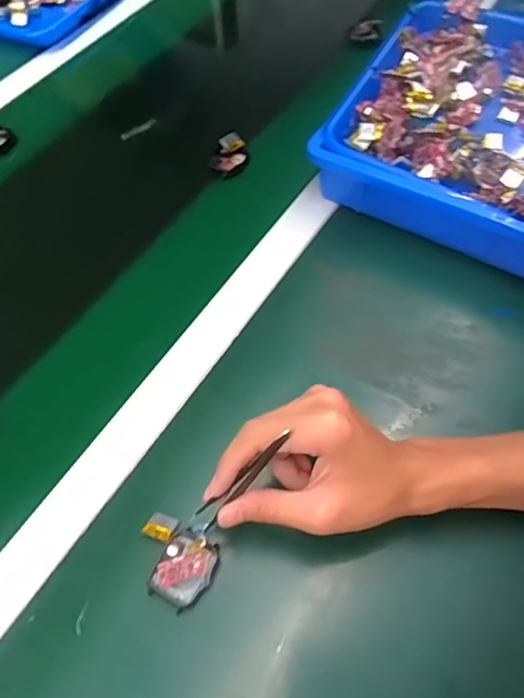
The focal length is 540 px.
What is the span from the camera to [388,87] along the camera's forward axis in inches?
21.00

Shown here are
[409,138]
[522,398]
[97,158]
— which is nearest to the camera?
[522,398]

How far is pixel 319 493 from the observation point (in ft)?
1.076

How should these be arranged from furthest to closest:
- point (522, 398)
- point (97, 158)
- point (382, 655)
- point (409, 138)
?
point (97, 158)
point (409, 138)
point (522, 398)
point (382, 655)

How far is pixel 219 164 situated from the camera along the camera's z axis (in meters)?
0.594

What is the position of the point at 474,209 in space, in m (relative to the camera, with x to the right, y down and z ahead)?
(0.182, -0.120, 0.465)

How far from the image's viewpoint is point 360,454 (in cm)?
32.4

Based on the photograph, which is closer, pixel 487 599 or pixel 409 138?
pixel 487 599

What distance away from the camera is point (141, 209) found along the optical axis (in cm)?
138.9

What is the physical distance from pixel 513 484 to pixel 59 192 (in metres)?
1.243

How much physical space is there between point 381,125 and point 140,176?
3.166 feet

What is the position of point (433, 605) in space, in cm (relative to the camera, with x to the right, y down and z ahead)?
(12.0, 18.0, 38.1)

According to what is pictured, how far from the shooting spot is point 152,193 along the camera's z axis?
4.478 ft

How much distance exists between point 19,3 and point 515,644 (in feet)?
3.142

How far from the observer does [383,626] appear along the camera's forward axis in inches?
14.90

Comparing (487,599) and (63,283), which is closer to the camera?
(487,599)

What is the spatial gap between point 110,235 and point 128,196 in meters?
0.112

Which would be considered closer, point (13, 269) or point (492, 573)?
point (492, 573)

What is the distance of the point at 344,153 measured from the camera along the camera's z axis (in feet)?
1.637

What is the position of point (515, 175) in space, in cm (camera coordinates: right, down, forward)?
(23.2, -15.9, 49.8)

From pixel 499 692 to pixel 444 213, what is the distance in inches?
14.13

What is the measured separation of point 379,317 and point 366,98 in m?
0.228

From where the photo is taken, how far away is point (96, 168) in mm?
1306
